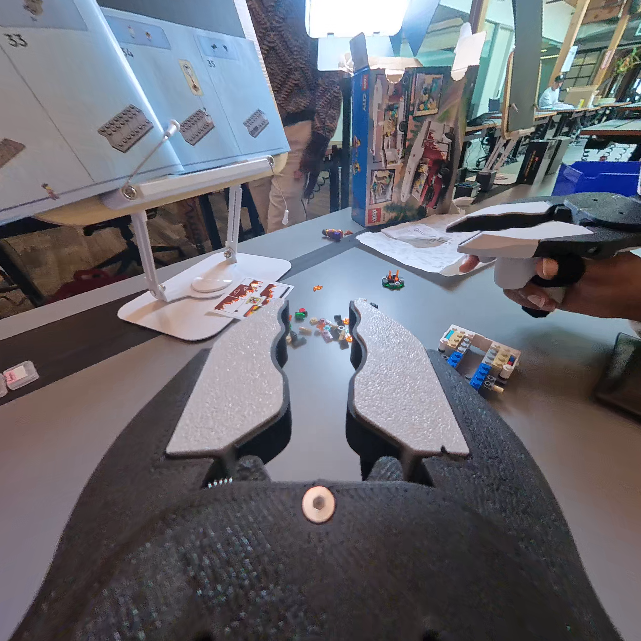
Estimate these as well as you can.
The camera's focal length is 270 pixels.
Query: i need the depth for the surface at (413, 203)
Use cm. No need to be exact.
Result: 60 cm
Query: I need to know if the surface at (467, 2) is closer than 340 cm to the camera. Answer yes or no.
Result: No
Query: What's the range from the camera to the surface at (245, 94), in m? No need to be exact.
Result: 0.33 m
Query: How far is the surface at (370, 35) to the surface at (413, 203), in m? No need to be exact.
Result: 0.38 m
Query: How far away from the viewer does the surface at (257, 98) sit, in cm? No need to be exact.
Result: 35 cm
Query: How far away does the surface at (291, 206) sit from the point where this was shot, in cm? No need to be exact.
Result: 131 cm
